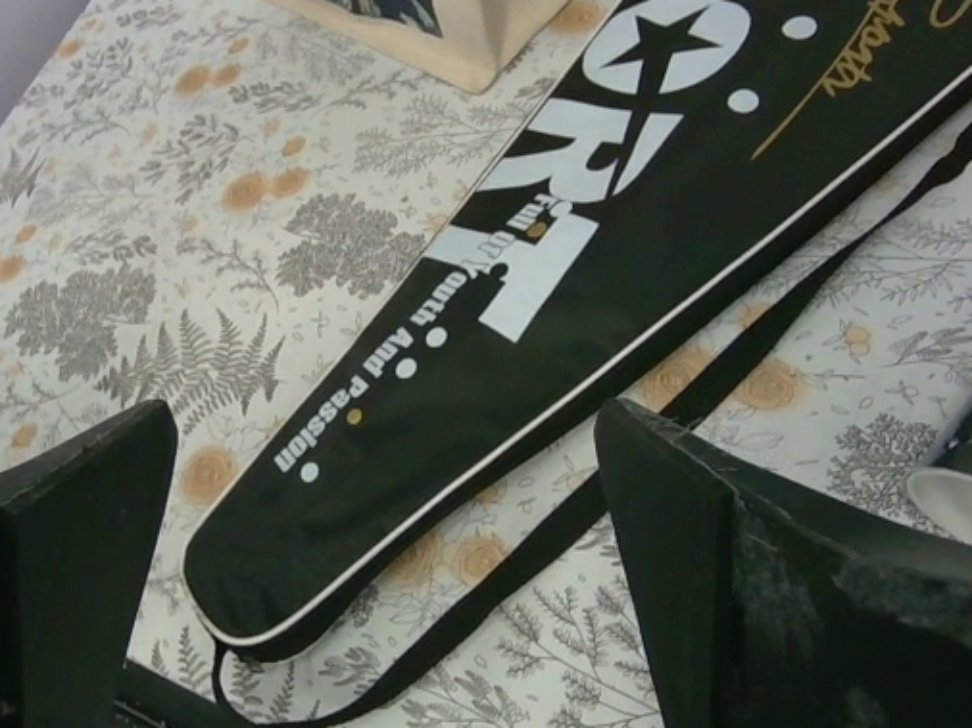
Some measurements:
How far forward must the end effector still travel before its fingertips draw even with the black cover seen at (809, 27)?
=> Around 33.6 cm.
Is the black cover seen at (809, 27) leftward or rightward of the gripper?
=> Right.
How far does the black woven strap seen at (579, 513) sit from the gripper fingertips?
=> Around 26.5 cm.
